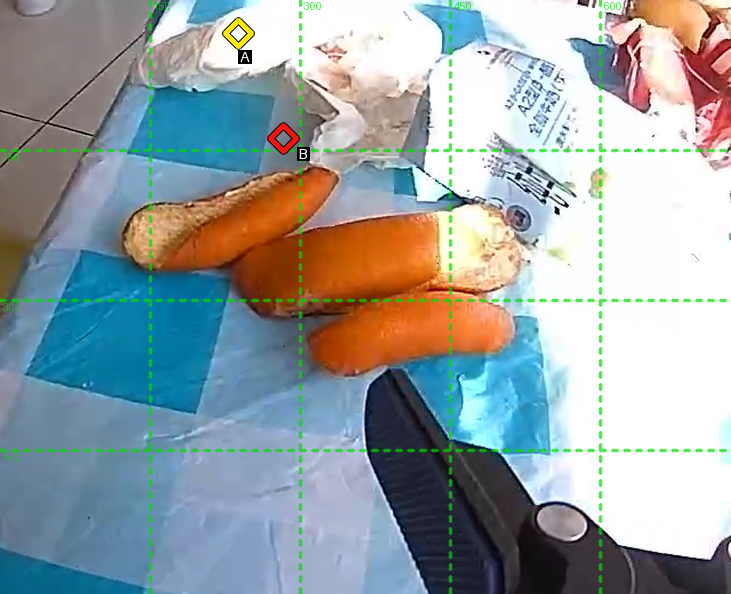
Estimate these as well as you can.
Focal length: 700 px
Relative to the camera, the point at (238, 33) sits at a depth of 28.5 cm.
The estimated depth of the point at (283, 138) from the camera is 29.7 cm.
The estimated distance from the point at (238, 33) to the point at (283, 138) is 5.0 cm.
